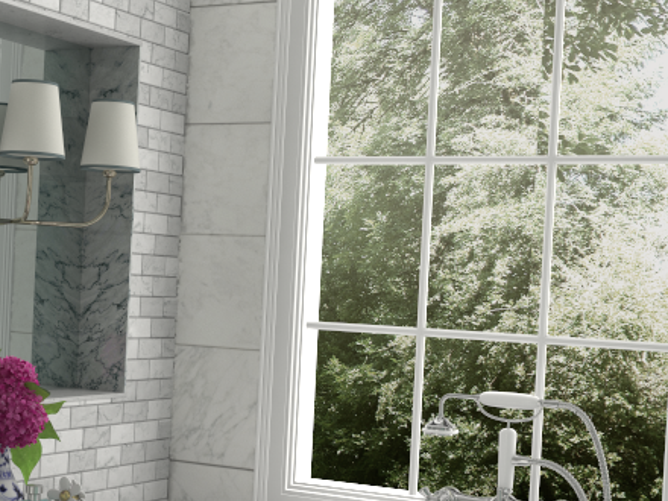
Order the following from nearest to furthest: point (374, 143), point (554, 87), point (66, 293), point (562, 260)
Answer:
point (554, 87), point (66, 293), point (562, 260), point (374, 143)

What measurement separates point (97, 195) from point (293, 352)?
799 millimetres

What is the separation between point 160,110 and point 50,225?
0.58 m

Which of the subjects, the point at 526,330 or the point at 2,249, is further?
the point at 526,330

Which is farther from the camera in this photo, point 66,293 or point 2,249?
point 66,293

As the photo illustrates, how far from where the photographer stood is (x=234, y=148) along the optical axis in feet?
14.3

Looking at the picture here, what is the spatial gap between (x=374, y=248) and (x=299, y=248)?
553 cm

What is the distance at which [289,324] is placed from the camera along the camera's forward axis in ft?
13.9

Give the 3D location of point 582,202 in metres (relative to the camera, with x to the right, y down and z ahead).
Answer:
(1.66, -0.32, 9.09)

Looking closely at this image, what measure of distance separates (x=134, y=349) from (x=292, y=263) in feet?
1.87

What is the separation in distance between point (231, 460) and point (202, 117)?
3.70 feet

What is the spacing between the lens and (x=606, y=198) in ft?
29.6

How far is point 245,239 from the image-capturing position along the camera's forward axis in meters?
4.34

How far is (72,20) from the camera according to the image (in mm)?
3911

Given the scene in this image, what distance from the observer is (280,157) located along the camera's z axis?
4291 millimetres

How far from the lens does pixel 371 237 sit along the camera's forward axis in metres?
9.78

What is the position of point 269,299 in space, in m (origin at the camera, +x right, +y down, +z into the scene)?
(-0.21, 0.16, 4.28)

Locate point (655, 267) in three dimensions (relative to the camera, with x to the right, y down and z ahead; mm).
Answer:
(2089, 118, 8850)

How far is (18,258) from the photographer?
4.01 meters

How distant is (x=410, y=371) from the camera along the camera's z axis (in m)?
9.59

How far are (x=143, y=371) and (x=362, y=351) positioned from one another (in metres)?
5.56

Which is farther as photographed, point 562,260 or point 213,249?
point 562,260

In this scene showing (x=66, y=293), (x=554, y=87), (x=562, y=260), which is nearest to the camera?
(x=554, y=87)
